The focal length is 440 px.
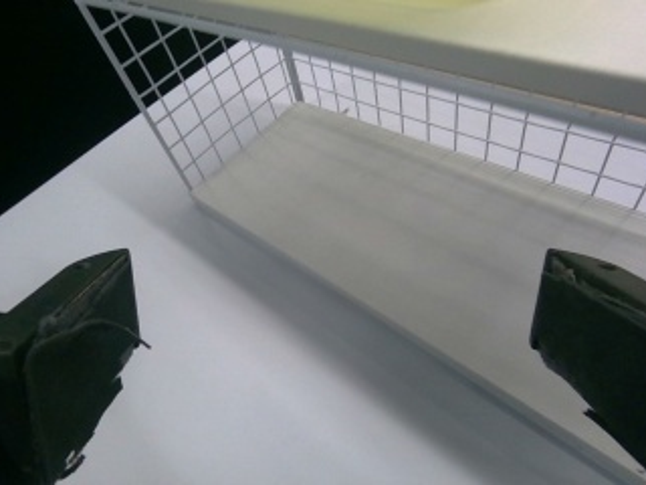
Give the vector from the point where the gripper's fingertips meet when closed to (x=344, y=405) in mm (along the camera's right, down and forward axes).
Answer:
(11, 90, 154)

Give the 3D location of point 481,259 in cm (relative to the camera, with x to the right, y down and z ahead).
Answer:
(10.2, 1.1, 29.1)

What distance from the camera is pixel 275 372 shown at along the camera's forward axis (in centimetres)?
28.9

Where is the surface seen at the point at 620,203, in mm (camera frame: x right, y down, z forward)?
(207, -27, 317)

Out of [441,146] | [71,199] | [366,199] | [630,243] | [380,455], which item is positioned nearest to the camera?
[380,455]

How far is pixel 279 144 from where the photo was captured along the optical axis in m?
0.412

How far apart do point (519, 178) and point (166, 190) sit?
316 mm

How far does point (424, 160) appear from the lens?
1.173ft

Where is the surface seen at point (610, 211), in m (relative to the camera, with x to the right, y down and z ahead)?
(0.186, -0.020, 0.295)

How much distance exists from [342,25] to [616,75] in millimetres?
78

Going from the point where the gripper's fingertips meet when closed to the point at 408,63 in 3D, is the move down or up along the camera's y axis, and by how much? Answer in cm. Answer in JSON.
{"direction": "up", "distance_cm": 6.1}

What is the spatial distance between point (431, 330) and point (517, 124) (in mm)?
220

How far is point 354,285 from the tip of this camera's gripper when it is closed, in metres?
0.188

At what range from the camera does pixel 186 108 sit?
0.514 meters

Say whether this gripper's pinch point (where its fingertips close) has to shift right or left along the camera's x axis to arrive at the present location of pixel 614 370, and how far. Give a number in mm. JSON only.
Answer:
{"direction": "right", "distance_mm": 46}

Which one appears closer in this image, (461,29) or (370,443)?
(461,29)

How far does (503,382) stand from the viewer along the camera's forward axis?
242mm

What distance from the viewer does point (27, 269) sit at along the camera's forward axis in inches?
15.77

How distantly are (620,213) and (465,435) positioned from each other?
0.573ft

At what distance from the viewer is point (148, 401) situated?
0.295 metres

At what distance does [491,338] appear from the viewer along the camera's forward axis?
258 millimetres

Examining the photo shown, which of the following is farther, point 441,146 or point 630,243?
point 441,146

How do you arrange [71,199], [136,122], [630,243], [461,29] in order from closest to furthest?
[461,29], [630,243], [71,199], [136,122]

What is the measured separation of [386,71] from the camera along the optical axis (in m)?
0.142

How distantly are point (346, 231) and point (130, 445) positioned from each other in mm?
208

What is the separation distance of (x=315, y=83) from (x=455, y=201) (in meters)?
0.195

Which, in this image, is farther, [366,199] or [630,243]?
[366,199]
